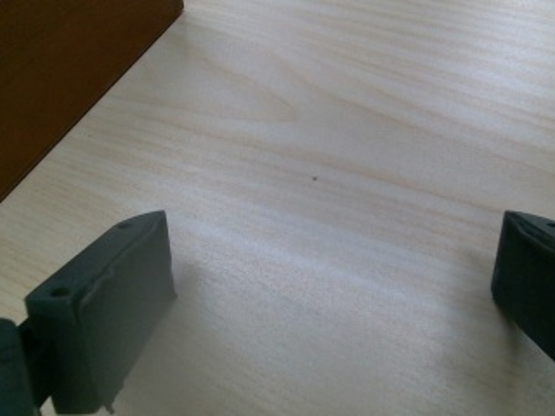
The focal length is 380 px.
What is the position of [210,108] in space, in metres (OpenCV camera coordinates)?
(-0.024, -0.036, 0.137)

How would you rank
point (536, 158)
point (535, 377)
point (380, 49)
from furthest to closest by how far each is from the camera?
point (380, 49)
point (536, 158)
point (535, 377)

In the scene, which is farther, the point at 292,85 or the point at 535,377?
the point at 292,85

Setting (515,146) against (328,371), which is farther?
(515,146)

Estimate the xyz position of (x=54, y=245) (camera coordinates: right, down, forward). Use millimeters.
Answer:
(-65, 11, 114)

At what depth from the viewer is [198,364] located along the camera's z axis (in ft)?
0.32

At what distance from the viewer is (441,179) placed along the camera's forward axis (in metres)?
0.12

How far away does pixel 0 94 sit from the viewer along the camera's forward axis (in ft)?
0.36

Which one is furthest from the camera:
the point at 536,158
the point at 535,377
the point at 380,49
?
the point at 380,49

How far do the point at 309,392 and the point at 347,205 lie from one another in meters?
0.05

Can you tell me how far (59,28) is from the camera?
4.60 inches

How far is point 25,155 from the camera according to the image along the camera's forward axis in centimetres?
12.2

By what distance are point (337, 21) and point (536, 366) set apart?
14.1 cm

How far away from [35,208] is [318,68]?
0.353 feet

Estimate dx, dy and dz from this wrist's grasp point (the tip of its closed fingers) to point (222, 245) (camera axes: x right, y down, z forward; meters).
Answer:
(-0.031, 0.004, 0.000)

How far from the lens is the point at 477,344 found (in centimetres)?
9.5

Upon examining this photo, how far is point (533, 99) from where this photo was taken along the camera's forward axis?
0.434ft

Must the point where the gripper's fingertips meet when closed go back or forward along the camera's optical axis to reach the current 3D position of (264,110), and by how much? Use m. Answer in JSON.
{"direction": "forward", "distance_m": 0.023}

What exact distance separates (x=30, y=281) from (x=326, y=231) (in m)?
0.09

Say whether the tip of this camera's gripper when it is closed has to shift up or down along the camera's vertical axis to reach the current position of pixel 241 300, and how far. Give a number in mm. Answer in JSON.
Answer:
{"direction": "down", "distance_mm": 19}

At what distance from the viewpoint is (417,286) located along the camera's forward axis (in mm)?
103

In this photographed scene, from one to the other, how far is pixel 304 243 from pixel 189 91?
7.4cm

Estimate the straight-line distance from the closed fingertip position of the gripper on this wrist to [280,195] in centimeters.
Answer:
1.9

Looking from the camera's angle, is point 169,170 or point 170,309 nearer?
point 170,309

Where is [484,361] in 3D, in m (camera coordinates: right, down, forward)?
(0.053, 0.039, 0.093)

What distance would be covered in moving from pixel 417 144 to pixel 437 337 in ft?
0.21

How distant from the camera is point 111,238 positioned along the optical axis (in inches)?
2.95
